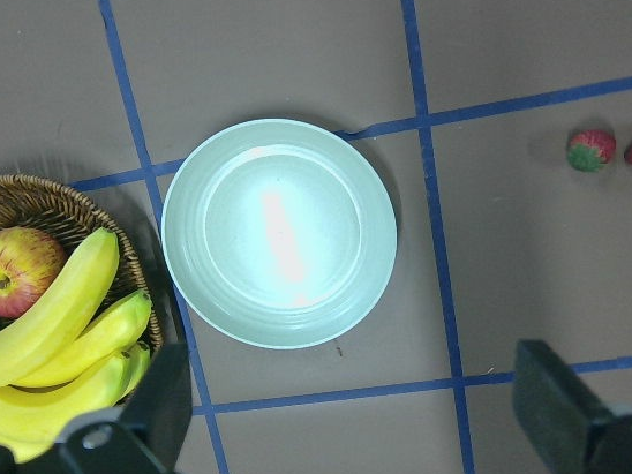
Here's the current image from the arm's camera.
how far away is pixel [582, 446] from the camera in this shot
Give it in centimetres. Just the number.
10.9
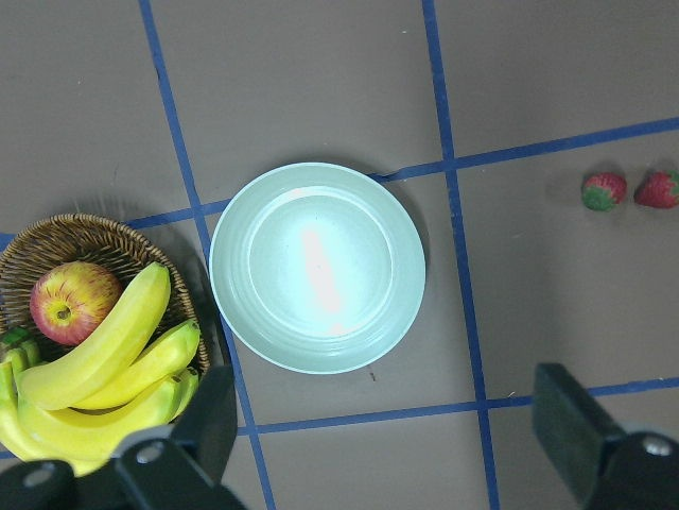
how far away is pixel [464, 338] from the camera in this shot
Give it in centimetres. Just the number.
47.2
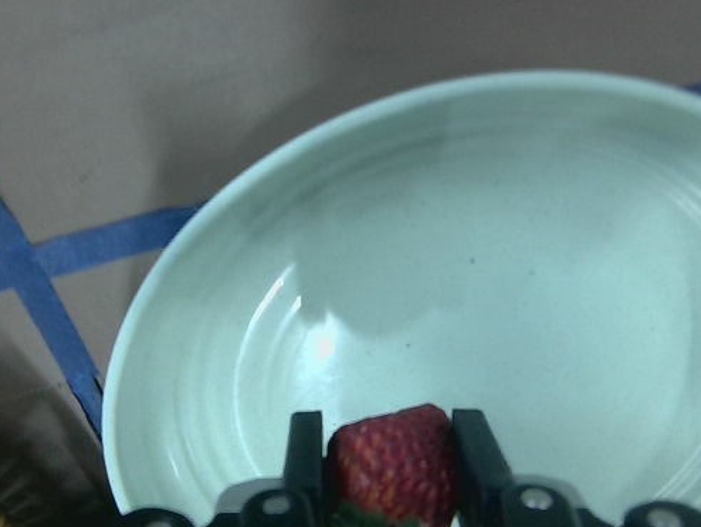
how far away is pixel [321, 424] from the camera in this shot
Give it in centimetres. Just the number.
14.5
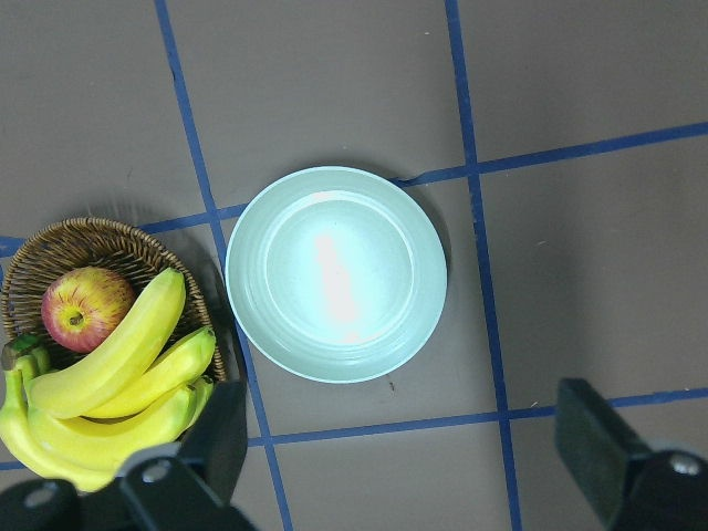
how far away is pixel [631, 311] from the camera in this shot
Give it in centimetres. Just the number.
45.9
